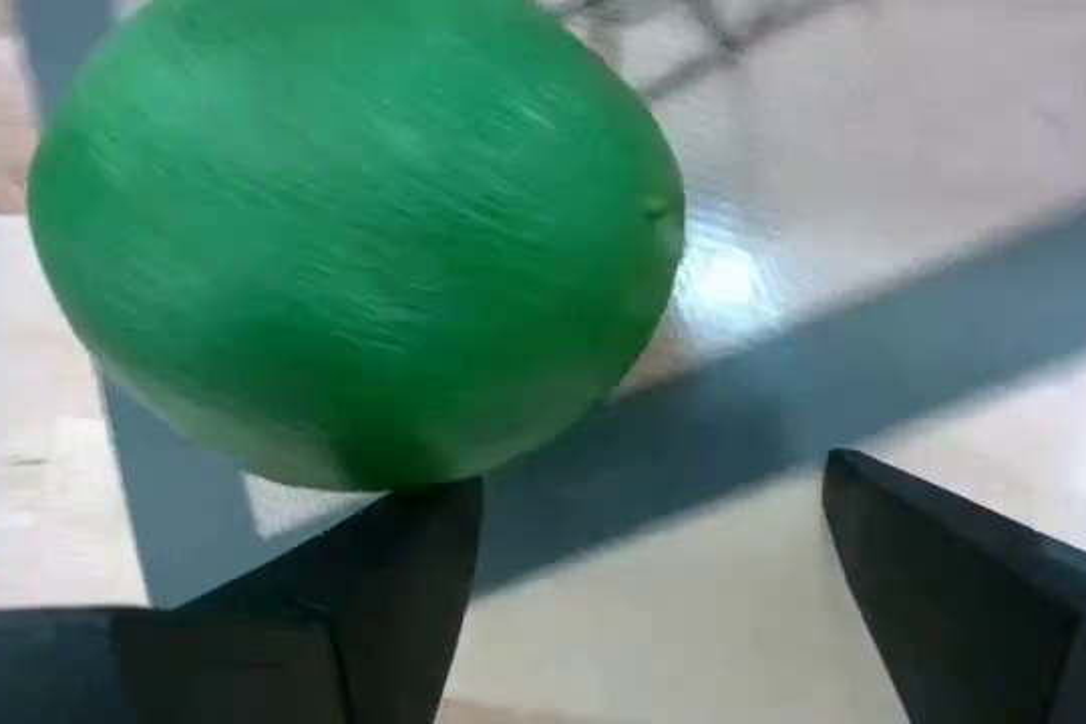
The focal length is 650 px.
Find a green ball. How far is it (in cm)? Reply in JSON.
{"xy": [356, 202], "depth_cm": 6.2}
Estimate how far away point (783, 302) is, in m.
0.117
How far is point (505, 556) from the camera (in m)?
0.117
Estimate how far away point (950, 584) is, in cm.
7.4
